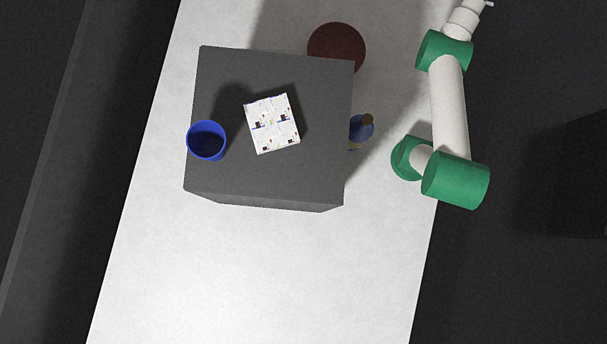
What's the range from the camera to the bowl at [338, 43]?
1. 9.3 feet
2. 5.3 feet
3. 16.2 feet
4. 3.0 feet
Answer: 2. 5.3 feet
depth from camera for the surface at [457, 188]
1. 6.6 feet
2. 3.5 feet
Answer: 2. 3.5 feet
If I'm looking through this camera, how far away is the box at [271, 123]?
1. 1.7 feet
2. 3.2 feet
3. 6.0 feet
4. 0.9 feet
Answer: 2. 3.2 feet
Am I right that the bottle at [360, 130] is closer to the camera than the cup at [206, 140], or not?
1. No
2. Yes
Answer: 1. No
